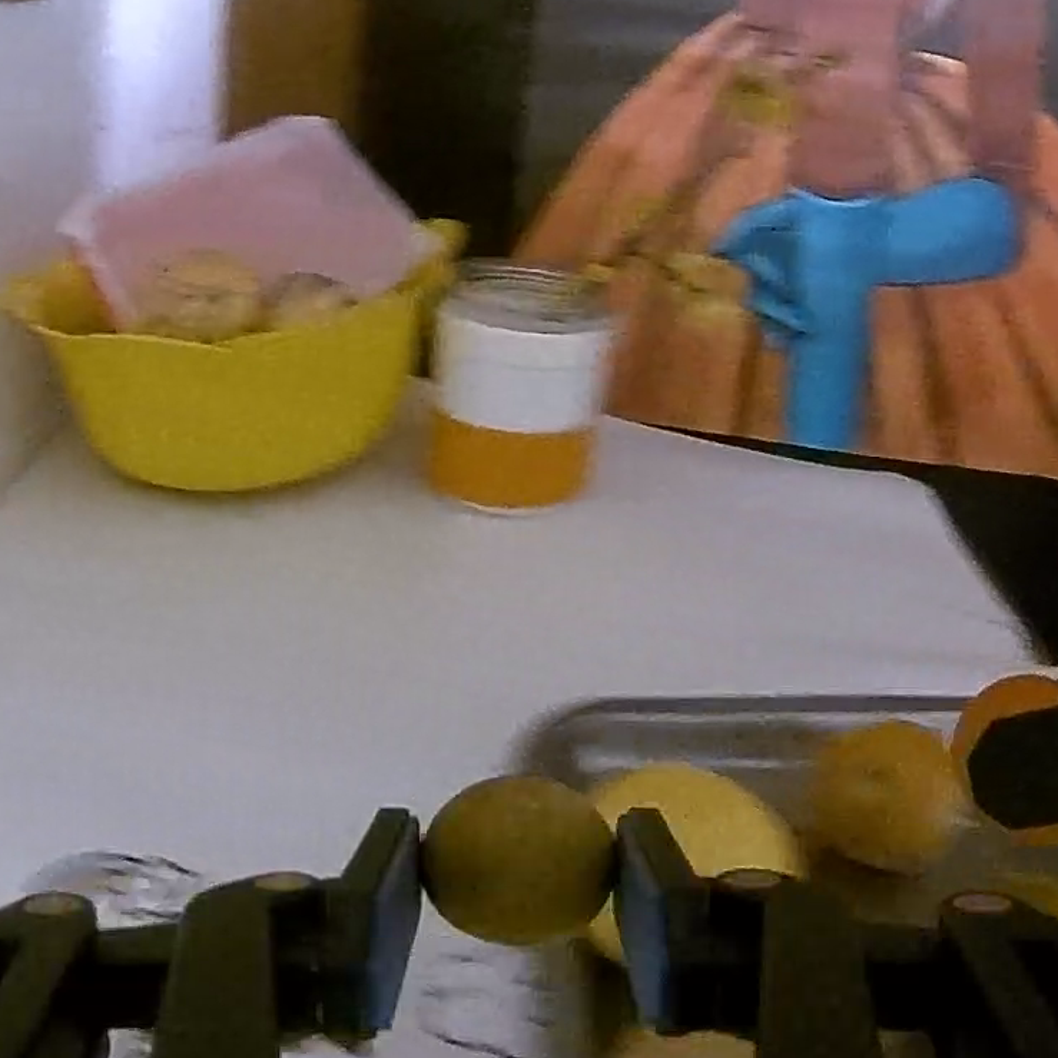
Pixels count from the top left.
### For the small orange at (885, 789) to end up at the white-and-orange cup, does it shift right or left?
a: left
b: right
a: left

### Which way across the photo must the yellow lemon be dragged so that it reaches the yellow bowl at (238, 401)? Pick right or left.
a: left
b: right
a: left

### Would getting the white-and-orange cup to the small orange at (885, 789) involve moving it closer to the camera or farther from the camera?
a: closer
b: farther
a: closer

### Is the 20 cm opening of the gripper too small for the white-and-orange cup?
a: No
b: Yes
a: No

